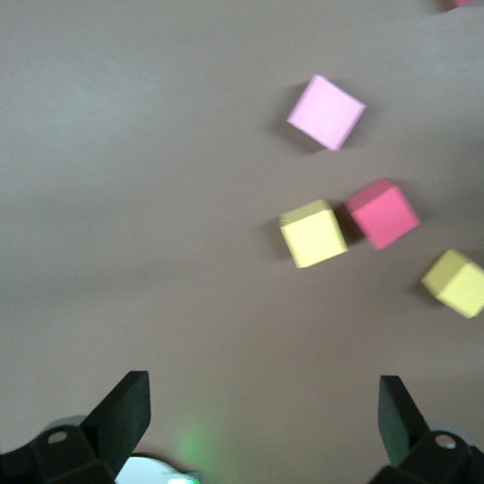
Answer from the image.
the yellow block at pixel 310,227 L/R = Right
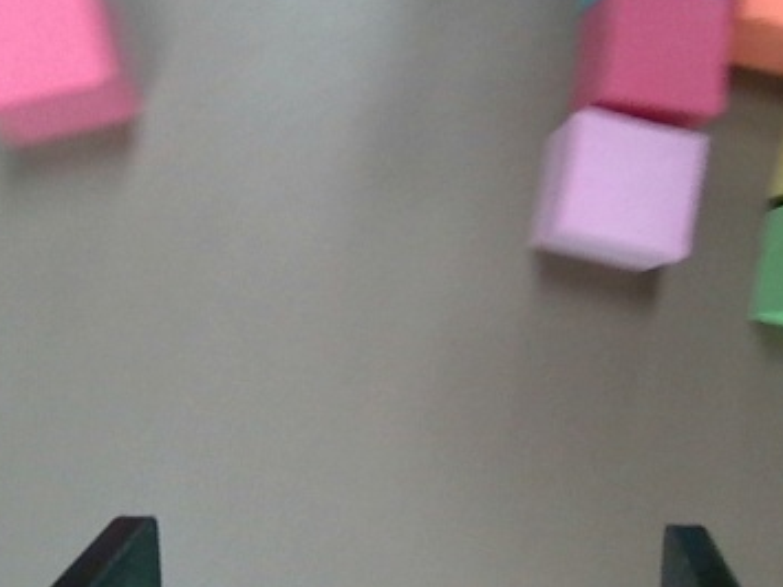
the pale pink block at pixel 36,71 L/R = Left
